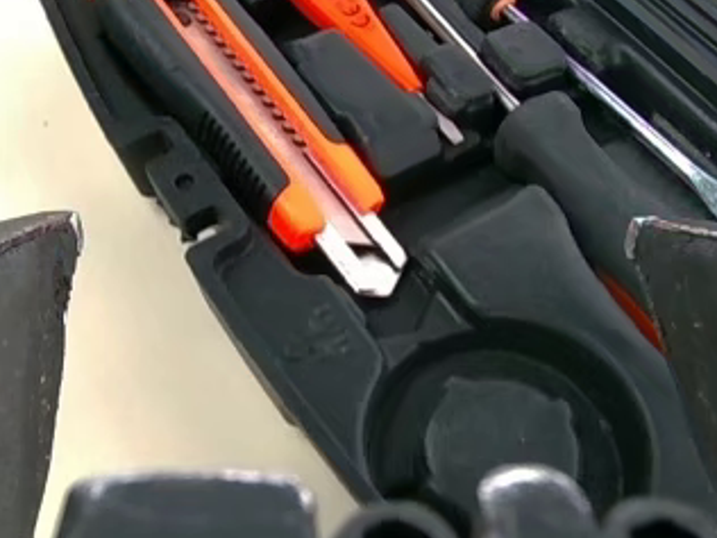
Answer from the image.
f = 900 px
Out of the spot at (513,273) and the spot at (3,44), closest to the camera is the spot at (513,273).
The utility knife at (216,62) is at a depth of 23 cm.
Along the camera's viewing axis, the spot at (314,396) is 19 cm out.
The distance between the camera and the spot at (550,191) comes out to 22 cm.
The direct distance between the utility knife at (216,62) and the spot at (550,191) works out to 9 cm.
